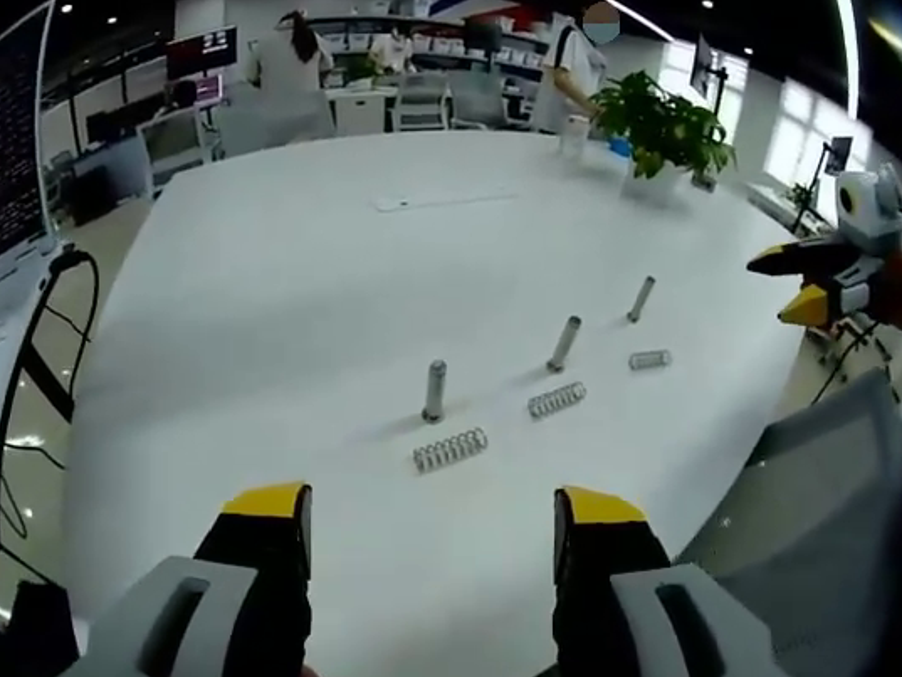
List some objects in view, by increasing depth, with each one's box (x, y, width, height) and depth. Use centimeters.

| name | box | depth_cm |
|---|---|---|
| metal spring | [413, 428, 76, 46] | 24.0 |
| metal bolt | [422, 359, 25, 64] | 26.0 |
| metal spring | [527, 381, 59, 39] | 28.0 |
| metal bolt | [546, 316, 35, 57] | 31.1 |
| metal spring | [630, 349, 42, 21] | 32.4 |
| green potted plant | [591, 71, 145, 110] | 60.7 |
| gray office chair | [215, 91, 121, 67] | 93.4 |
| gray office chair | [138, 108, 74, 89] | 156.6 |
| gray office chair | [448, 71, 61, 58] | 206.0 |
| gray office chair | [393, 72, 55, 59] | 258.6 |
| green potted plant | [344, 55, 34, 32] | 277.6 |

